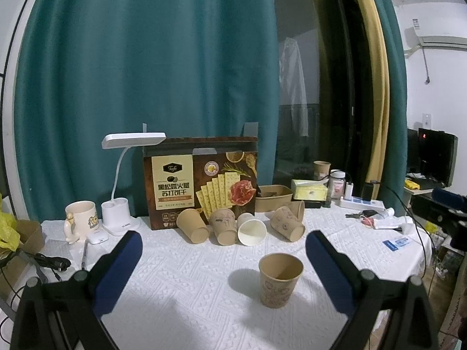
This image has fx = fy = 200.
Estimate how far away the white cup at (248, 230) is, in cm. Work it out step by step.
Physical span: about 7.3 cm
Opposite edges: (241, 242), (257, 218)
Span in pixels = sqrt((257 - 241)^2 + (242 - 218)^2) = 29 px
Distance = focal length * physical span / span in pixels = 200 * 7.3 / 29 = 50.3 cm
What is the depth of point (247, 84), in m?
0.627
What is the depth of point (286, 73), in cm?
148.3
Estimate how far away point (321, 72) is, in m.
1.234
